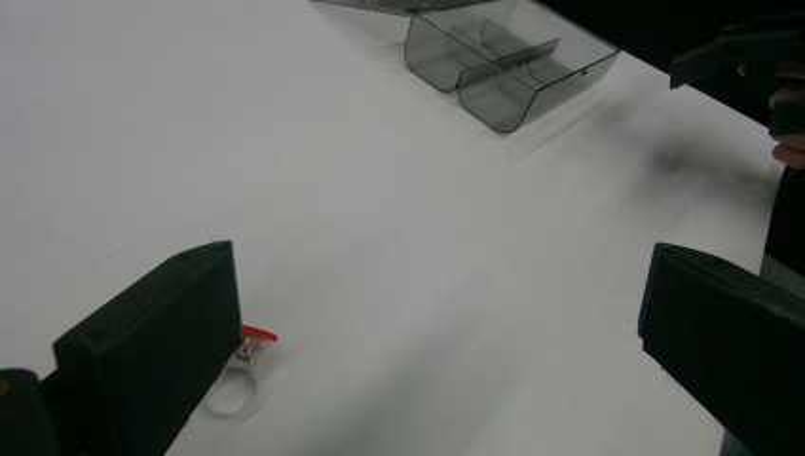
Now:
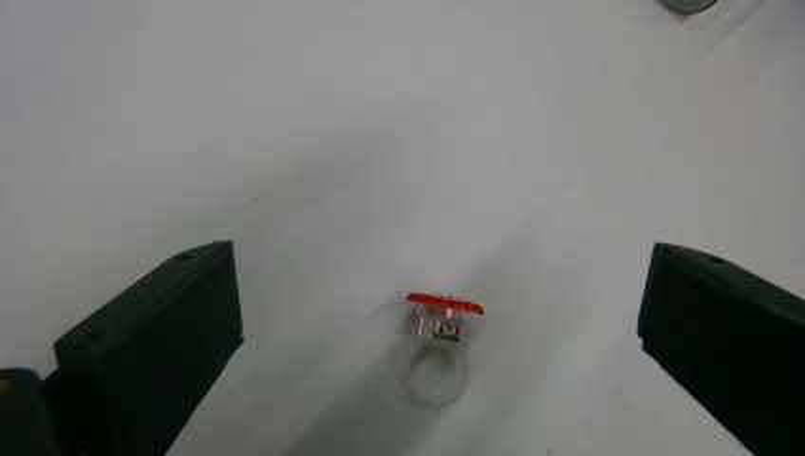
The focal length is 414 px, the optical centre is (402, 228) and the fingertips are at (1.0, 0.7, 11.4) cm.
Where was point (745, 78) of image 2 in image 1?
[549, 178]
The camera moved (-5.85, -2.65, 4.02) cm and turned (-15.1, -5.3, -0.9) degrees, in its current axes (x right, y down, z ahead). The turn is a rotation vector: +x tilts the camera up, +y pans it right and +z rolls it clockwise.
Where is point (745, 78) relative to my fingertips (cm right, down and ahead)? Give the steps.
In image 1: (549, 178)
Lens distortion: small
With the camera's turn undone = (549, 178) rotated by (15.1, 5.3, 0.9) degrees = (608, 59)
Disparity in x = 608 - 745 = -137 px
Pixels from centre = 608 - 402 = 206 px
Depth = (focal length * move right - pixels from centre * move ahead) / disparity = (414 * (-5.85) - 206 * 4.02) / (-137) = (-2421.9 - 828.12) / (-137) = -3250.02 / (-137) = 23.7 cm
Right of the camera ~ 19.8 cm
Down from the camera ~ -8.7 cm
From the fingertips = (right, down, depth) - fingertips = (19.8, -8.7, 23.7) - (1.0, 0.7, 11.4) = (18.8, -9.4, 12.3) cm
Would the fingertips close on that exact spot? no
